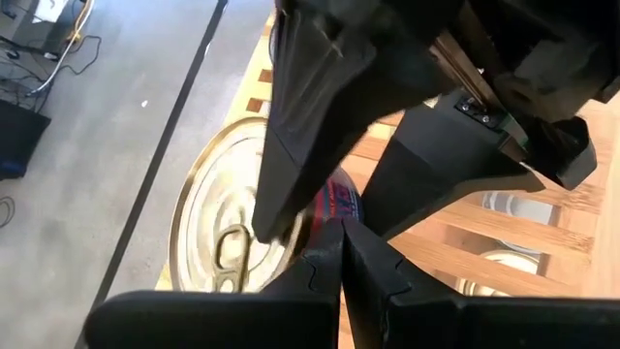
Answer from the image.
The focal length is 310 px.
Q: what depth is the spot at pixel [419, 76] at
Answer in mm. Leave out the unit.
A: 62
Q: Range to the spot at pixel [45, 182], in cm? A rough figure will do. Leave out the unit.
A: 187
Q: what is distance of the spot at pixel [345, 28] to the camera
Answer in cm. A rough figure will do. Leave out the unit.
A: 6
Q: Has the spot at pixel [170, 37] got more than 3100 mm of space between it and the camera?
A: nope
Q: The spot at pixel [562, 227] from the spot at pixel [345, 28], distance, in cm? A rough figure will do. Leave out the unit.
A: 17
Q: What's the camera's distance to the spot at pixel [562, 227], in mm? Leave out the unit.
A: 164
